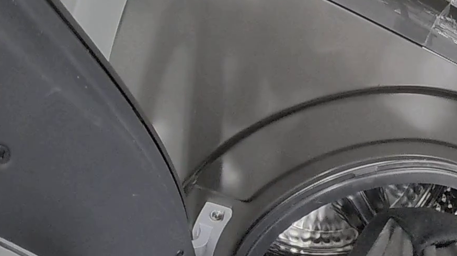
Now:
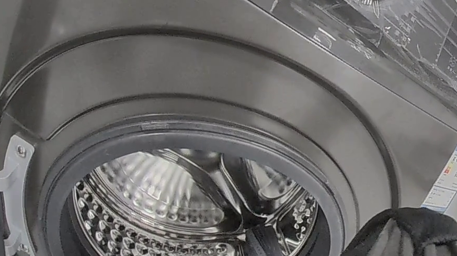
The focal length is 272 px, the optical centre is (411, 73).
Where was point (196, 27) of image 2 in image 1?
[400, 84]
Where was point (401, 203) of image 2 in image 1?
out of view
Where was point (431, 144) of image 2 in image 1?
out of view
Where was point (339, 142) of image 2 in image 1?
out of view
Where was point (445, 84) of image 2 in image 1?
out of view
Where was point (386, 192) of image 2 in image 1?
out of view
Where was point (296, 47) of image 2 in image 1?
out of view
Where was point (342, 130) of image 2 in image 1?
out of view
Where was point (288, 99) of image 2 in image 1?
out of view
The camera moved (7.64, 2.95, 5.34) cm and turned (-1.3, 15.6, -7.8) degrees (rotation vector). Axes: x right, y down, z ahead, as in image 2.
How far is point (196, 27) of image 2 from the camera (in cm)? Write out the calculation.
Match in image 1: (400, 84)
Lens distortion: too large to triangulate
Depth ≈ 15.0 cm
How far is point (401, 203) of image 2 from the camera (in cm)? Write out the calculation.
Match in image 1: out of view, so can't triangulate
Depth ≈ 31.6 cm
